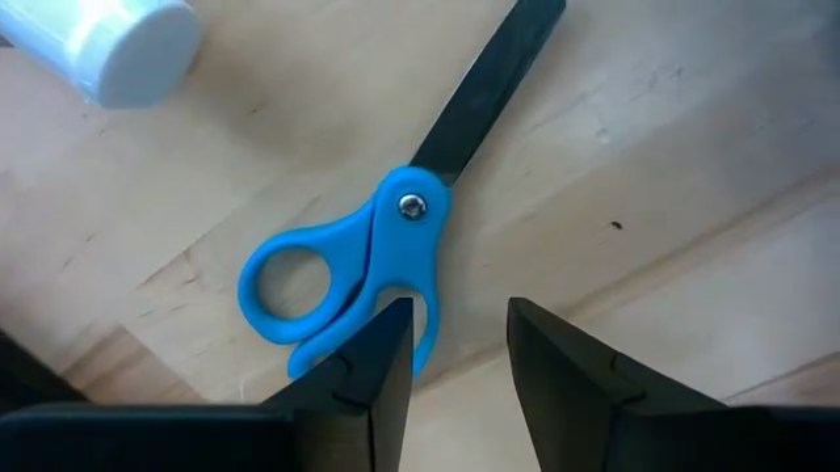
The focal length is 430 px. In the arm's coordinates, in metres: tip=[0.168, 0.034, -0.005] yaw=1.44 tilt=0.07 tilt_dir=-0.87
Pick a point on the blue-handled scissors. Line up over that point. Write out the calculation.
Blue-handled scissors: pixel (377, 244)
Going straight down, the gripper lands at: (461, 294)
Offset right in the picture ~ -0.022 m
Offset up in the picture ~ 0.018 m
Picture right, in the arm's axes = (cos(yaw), sin(yaw)) = (cos(1.44), sin(1.44)) = (0.130, 0.991)
Picture up, in the arm's axes = (-sin(yaw), cos(yaw)) = (-0.991, 0.130)
Move = offset right * picture right + offset up * picture up = -0.022 * (0.130, 0.991) + 0.018 * (-0.991, 0.130) = (-0.021, -0.019) m
Target = tip + move = (0.168, 0.034) + (-0.021, -0.019) = (0.147, 0.015) m
Length of the move = sqrt((-0.021)**2 + (-0.019)**2) = 0.028 m
Lined up before moving (within 0.02 m)? 0.028 >= 0.02, so no
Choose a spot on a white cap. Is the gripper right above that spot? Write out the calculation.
White cap: pixel (135, 47)
Going straight down, the gripper lands at: (461, 294)
Offset right in the picture ~ -0.063 m
Offset up in the picture ~ 0.063 m
Picture right, in the arm's axes = (cos(yaw), sin(yaw)) = (cos(1.44), sin(1.44)) = (0.130, 0.991)
Picture up, in the arm's axes = (-sin(yaw), cos(yaw)) = (-0.991, 0.130)
Move = offset right * picture right + offset up * picture up = -0.063 * (0.130, 0.991) + 0.063 * (-0.991, 0.130) = (-0.071, -0.054) m
Target = tip + move = (0.168, 0.034) + (-0.071, -0.054) = (0.097, -0.020) m
Length of the move = sqrt((-0.071)**2 + (-0.054)**2) = 0.089 m
Lined up (within 0.02 m)? 0.089 >= 0.02, so no
